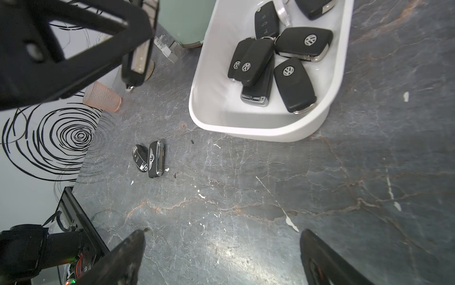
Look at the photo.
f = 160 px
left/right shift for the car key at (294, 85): right by 0.08 m
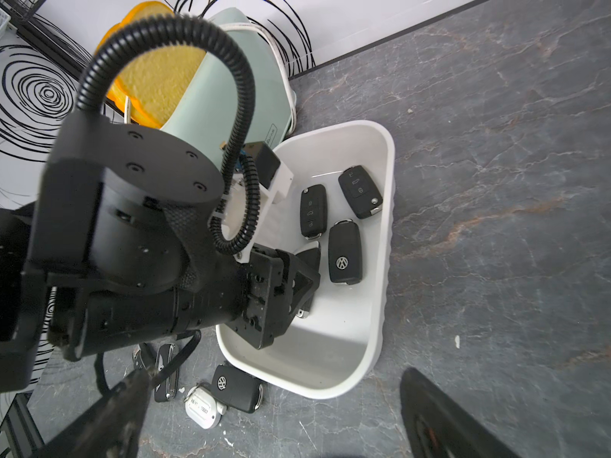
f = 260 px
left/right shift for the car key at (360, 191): right by 0.09 m
